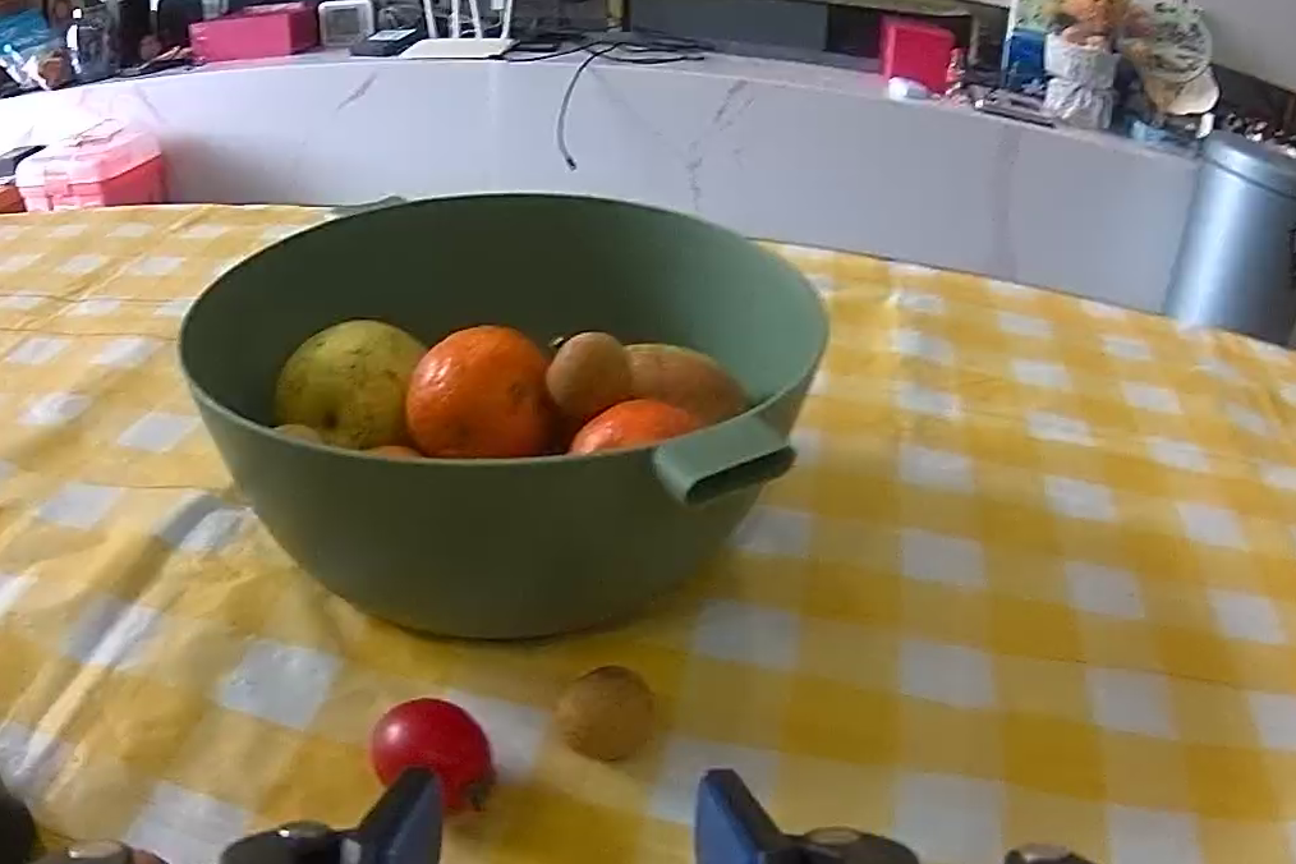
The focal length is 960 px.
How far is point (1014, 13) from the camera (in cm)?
144.4
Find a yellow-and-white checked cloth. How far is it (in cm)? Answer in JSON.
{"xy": [1162, 598], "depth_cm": 29.4}
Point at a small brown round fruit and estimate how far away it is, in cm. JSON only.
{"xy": [606, 713], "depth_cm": 23.6}
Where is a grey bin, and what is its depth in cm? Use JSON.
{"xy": [1245, 234], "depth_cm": 116.3}
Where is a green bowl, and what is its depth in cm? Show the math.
Pixel: (510, 547)
Opposite edges: (202, 417), (796, 417)
Apparent size = 796 − 202 = 594 px
Actual size ≈ 15.0 cm
Depth = focal length × actual size / apparent size = 960 × 15.0 / 594 = 24.2 cm
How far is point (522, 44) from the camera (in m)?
1.628
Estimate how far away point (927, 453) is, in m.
0.361
